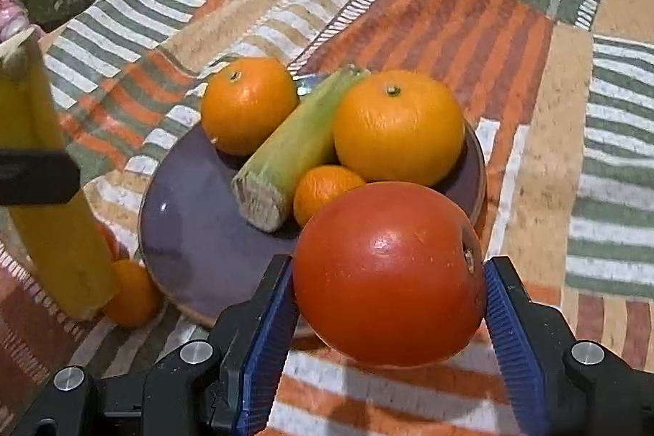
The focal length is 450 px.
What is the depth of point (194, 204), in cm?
24.1
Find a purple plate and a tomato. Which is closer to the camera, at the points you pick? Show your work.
Purple plate: pixel (206, 256), depth ≈ 21.5 cm
Tomato: pixel (386, 266), depth ≈ 9.3 cm
Compare the depths: 9.3 < 21.5
Closer: tomato
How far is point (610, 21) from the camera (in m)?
0.376
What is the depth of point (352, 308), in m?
0.093
